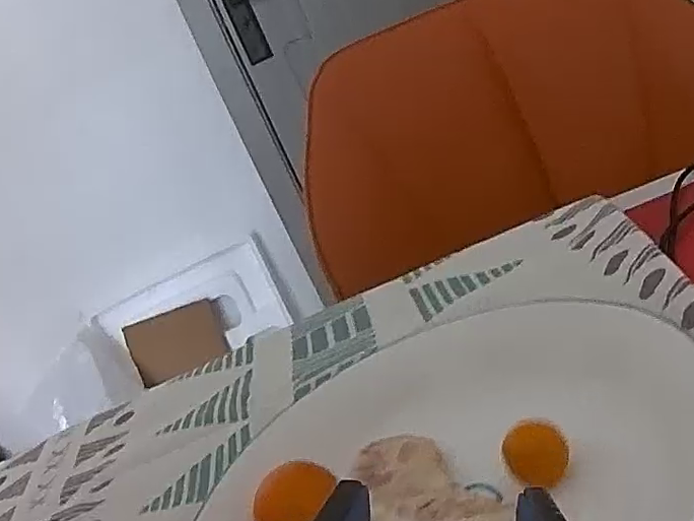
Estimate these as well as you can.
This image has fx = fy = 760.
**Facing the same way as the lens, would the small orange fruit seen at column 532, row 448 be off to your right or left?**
right

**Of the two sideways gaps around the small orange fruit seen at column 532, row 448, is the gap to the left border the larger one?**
yes

